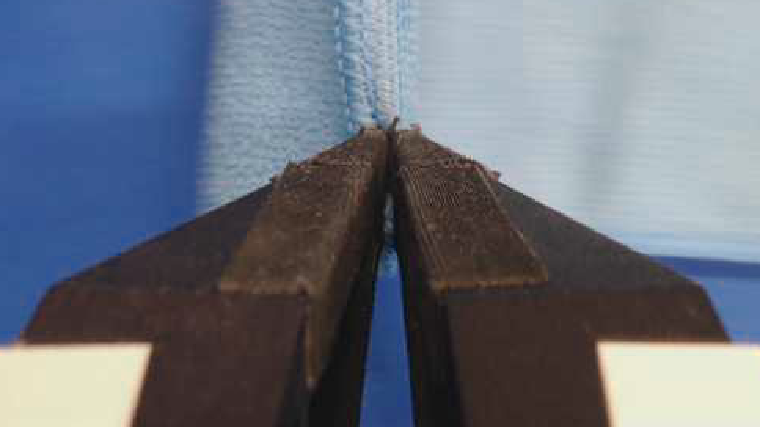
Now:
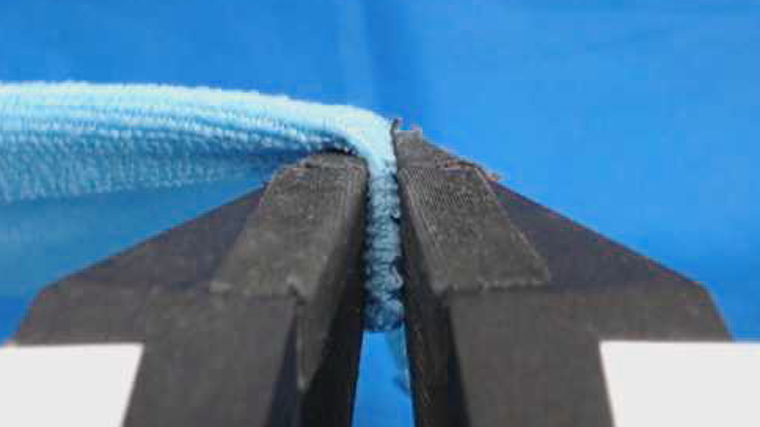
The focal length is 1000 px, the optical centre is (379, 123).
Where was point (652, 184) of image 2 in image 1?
out of view
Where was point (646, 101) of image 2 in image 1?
out of view
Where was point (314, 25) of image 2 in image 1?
out of view
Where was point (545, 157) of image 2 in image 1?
out of view
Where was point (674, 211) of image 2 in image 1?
out of view
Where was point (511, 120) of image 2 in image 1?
out of view
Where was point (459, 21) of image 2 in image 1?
out of view
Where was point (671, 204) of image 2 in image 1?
out of view
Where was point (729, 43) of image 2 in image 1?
out of view
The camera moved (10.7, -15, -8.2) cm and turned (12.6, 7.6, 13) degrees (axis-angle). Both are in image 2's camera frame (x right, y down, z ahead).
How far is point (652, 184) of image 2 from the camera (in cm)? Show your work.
Match in image 1: out of view, so can't triangulate
Depth by eye ≈ 33.9 cm
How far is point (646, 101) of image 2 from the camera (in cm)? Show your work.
Match in image 1: out of view, so can't triangulate
Depth by eye ≈ 35.0 cm
